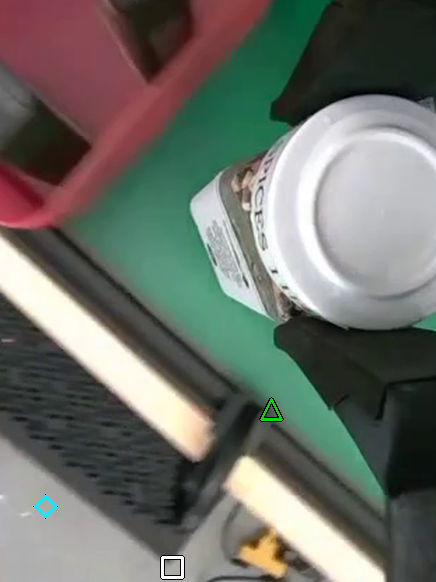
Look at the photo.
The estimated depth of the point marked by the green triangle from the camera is 26.1 cm.
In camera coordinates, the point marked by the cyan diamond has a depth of 105.0 cm.
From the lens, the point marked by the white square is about 106.5 cm away.
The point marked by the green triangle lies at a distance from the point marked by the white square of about 99.0 cm.
